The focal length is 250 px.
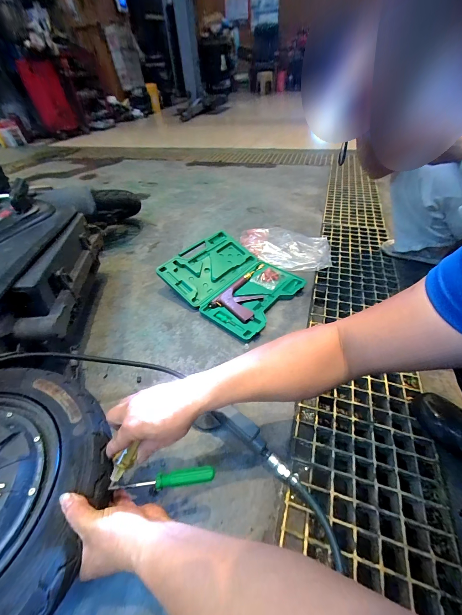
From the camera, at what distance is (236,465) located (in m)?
0.496

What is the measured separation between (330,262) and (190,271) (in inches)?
21.40

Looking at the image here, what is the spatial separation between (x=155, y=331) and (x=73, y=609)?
21.17 inches

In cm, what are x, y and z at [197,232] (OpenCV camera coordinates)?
(-16.6, -36.7, 121.9)

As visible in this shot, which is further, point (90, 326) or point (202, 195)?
point (202, 195)

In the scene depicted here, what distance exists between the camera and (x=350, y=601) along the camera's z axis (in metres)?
0.166

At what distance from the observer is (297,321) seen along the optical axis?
2.525ft

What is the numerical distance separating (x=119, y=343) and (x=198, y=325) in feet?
0.764

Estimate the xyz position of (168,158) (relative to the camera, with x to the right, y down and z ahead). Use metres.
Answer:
(-0.576, -1.374, 2.306)

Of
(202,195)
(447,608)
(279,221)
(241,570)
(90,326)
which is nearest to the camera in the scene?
(241,570)

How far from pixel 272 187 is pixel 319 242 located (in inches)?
26.83

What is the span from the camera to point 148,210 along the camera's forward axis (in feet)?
4.613

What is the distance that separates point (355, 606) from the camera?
162 mm

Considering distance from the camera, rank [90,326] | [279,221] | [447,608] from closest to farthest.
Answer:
[447,608], [90,326], [279,221]

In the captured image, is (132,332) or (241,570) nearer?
(241,570)

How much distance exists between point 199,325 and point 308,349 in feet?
1.550

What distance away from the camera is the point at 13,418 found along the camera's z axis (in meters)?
0.381

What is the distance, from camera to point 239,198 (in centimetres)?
149.2

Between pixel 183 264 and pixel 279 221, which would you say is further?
pixel 279 221

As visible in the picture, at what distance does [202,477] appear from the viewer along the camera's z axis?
356 millimetres

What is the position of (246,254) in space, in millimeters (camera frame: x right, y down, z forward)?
(60, -208, 976)

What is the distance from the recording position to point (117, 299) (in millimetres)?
872

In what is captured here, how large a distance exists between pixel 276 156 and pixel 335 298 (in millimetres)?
1991
